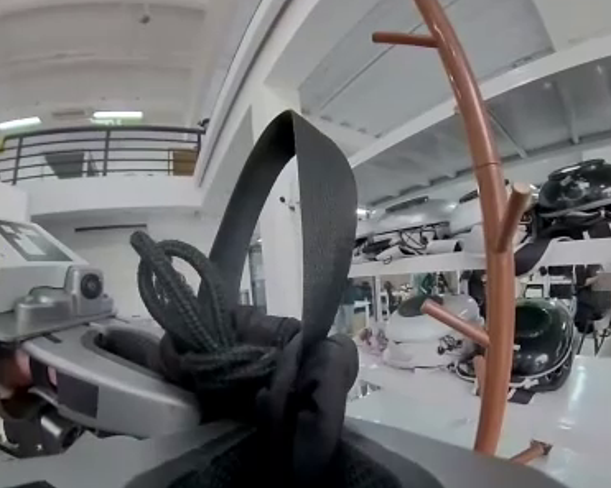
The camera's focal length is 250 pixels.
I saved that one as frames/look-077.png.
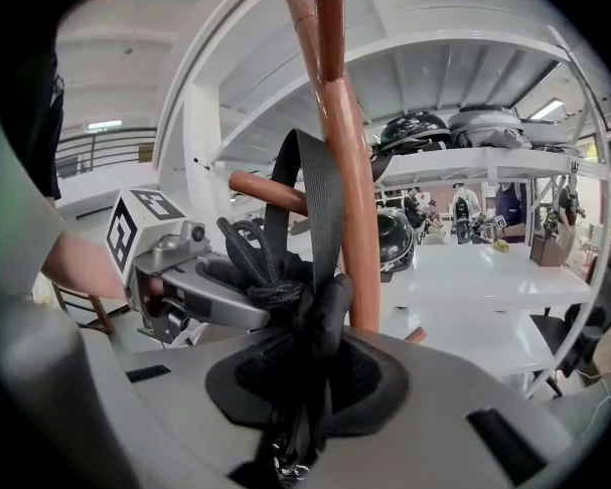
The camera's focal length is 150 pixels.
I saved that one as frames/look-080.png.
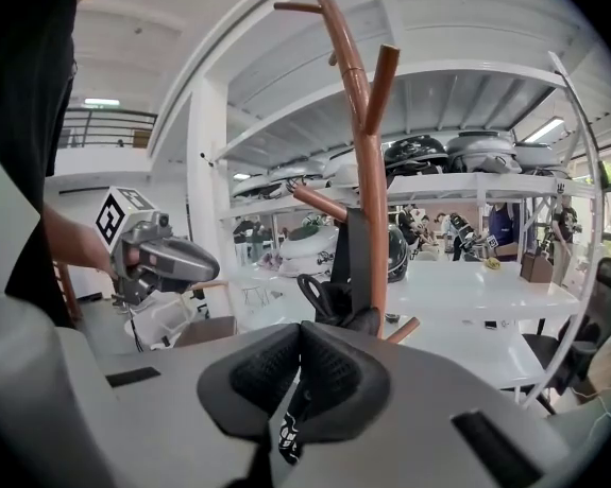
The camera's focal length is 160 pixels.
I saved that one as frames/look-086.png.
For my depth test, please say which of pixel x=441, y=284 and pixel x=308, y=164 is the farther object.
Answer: For pixel x=441, y=284 versus pixel x=308, y=164, the deeper object is pixel x=308, y=164.
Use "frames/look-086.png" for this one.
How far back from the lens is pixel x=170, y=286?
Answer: Measured from the camera, pixel x=170, y=286 is 202 millimetres away.
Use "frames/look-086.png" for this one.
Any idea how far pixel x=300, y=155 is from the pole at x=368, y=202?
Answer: The estimated distance from the pole at x=368, y=202 to pixel x=300, y=155 is 1333 millimetres.
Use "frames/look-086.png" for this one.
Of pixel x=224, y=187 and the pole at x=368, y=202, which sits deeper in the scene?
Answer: Between the pole at x=368, y=202 and pixel x=224, y=187, the one that lies farther from the camera is pixel x=224, y=187.
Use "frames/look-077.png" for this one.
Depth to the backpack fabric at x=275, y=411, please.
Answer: From the lens, the backpack fabric at x=275, y=411 is about 78 millimetres away.
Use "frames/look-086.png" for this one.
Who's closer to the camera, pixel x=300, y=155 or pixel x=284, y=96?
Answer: Looking at pixel x=300, y=155 and pixel x=284, y=96, the camera sits closer to pixel x=300, y=155.
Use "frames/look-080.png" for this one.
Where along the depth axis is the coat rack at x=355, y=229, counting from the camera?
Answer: Relative to the camera, the coat rack at x=355, y=229 sits at a depth of 107 millimetres.
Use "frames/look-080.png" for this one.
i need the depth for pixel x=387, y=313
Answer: Along the camera's viewing axis, pixel x=387, y=313 is 413 millimetres out.
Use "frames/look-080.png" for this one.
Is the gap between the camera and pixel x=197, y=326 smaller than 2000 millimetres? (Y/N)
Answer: Y
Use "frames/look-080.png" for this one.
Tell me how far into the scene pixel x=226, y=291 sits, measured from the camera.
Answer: Pixel x=226, y=291 has a depth from the camera of 119 millimetres.
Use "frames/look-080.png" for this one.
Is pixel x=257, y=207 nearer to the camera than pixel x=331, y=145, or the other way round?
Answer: Between pixel x=331, y=145 and pixel x=257, y=207, the one more in the foreground is pixel x=331, y=145.
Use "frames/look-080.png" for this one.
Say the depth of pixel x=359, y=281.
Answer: Measured from the camera, pixel x=359, y=281 is 111 millimetres away.
